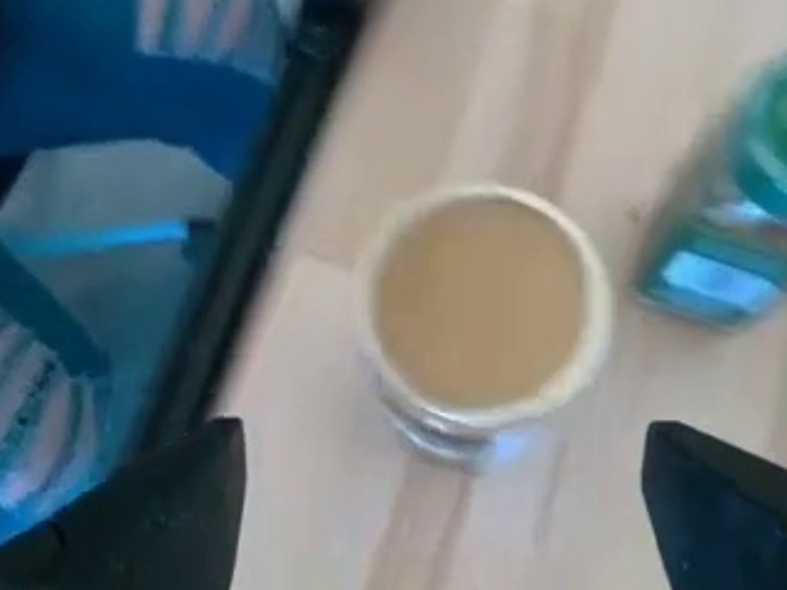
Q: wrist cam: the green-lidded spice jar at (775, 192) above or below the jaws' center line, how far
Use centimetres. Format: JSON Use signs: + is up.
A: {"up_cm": 1.6}
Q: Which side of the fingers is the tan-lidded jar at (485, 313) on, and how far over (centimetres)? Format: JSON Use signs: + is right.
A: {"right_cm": 1.4}
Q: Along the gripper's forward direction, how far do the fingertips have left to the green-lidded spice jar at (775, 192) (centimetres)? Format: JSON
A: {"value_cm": 10.0}
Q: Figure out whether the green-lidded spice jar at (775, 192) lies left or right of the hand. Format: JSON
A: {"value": "right"}
